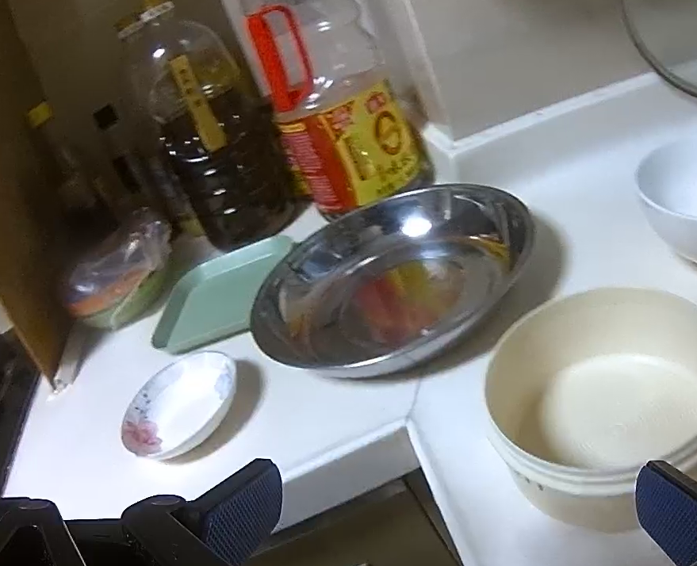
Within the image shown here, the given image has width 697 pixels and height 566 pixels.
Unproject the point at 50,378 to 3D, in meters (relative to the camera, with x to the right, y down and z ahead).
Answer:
(-0.324, 0.095, 0.571)

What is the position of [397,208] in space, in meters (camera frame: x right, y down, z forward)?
(0.041, -0.065, 0.506)

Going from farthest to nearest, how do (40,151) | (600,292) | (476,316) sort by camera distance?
(40,151) > (476,316) > (600,292)

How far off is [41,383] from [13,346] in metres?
0.116

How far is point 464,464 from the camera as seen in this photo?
0.298 meters

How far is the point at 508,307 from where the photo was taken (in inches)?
15.20

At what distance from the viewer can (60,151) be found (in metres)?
0.698

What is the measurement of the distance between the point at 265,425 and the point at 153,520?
316mm

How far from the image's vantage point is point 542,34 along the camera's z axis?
18.23 inches

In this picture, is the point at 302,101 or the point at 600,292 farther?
the point at 302,101

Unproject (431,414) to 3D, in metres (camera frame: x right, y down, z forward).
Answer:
(0.048, 0.077, 0.337)

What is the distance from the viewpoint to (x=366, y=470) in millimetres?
348

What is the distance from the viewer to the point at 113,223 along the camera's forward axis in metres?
0.738

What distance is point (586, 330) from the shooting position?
0.298 meters

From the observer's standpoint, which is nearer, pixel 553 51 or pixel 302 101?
pixel 553 51

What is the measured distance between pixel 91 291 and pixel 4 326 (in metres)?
0.307

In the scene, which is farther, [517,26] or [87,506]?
[517,26]

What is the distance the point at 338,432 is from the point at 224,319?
0.213m

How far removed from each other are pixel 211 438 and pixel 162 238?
289 mm

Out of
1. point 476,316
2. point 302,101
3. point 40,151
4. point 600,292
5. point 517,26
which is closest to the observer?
point 600,292

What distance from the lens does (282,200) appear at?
2.137ft

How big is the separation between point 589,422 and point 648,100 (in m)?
0.359

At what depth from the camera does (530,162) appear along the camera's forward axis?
19.80 inches
